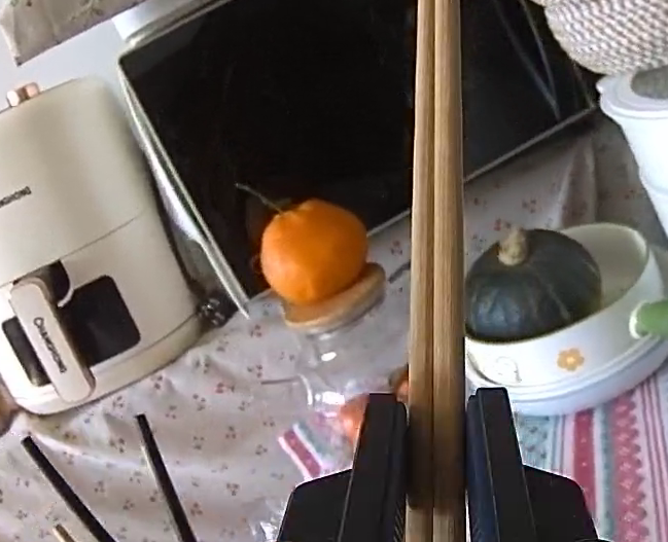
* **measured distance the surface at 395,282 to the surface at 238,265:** 15 centimetres
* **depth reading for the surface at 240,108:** 63 centimetres
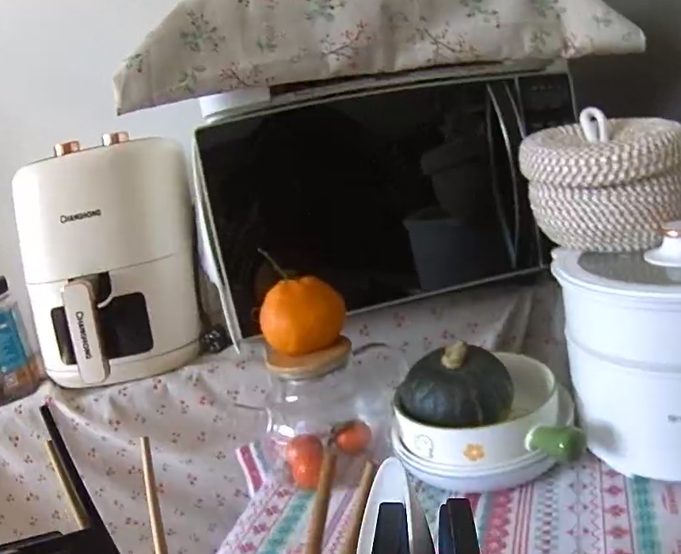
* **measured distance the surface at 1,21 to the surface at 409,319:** 86 centimetres
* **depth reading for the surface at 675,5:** 65 centimetres
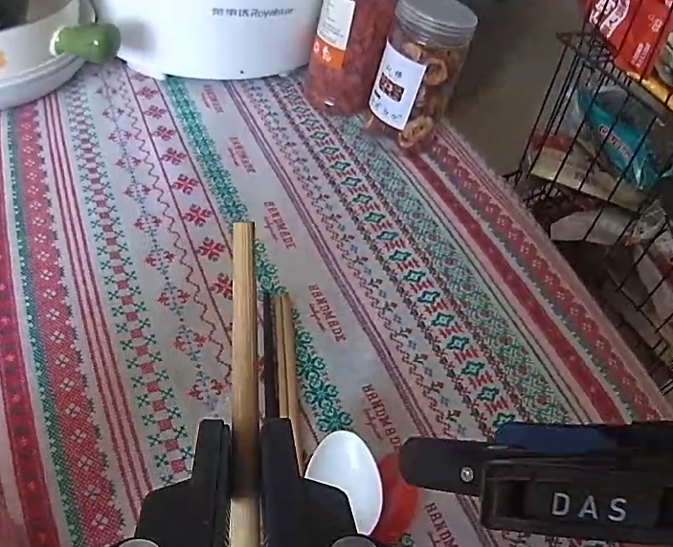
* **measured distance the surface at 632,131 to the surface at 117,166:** 44 centimetres
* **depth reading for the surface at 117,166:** 37 centimetres
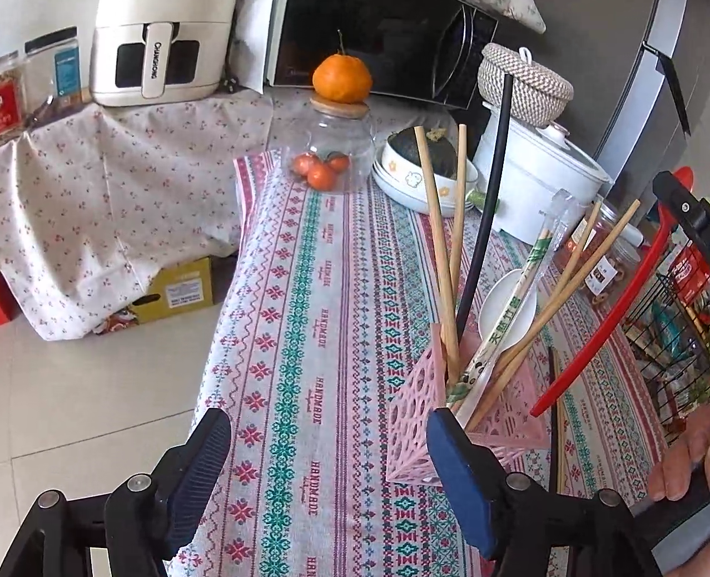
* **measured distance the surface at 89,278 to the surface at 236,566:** 50 centimetres
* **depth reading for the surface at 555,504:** 6 centimetres
